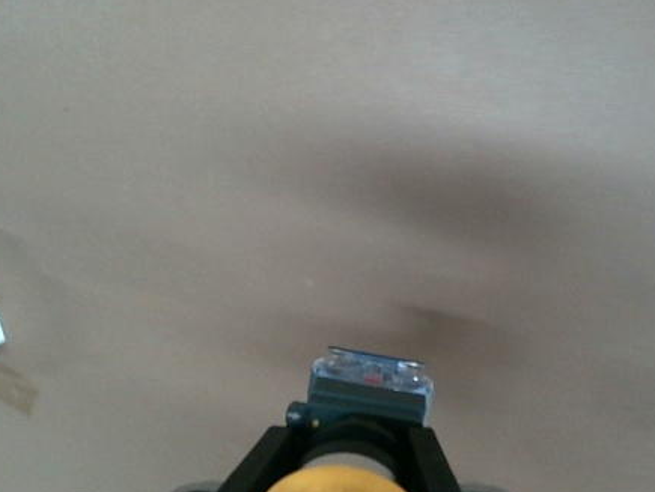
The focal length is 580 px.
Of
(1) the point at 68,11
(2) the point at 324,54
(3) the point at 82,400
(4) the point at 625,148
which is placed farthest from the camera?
(3) the point at 82,400

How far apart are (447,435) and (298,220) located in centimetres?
13.3

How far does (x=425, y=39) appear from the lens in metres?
0.259

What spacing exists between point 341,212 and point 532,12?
125 millimetres

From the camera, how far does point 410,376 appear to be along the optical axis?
0.577 feet

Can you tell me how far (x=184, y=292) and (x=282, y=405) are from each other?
0.079 metres

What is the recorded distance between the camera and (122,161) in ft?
1.011

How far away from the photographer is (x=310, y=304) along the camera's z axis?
29.8cm

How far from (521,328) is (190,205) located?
176 millimetres

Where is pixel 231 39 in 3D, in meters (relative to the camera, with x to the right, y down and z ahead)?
(-0.045, -0.097, 0.281)

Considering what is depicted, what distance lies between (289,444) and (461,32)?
7.52 inches

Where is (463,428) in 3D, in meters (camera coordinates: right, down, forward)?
(0.069, 0.093, 0.290)

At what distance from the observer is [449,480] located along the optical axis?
128 millimetres

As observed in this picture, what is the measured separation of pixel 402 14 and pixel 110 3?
0.142 metres

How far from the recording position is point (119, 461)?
34.6cm

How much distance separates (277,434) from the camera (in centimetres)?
15.4

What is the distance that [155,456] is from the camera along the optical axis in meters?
0.340

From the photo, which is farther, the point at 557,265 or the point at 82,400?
the point at 82,400

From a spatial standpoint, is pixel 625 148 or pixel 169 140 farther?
pixel 169 140

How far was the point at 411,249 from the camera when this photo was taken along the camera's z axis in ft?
0.915

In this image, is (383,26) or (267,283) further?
(267,283)

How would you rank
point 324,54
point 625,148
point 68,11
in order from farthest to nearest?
point 68,11 → point 324,54 → point 625,148

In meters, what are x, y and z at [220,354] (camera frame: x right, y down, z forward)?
(-0.056, 0.057, 0.316)
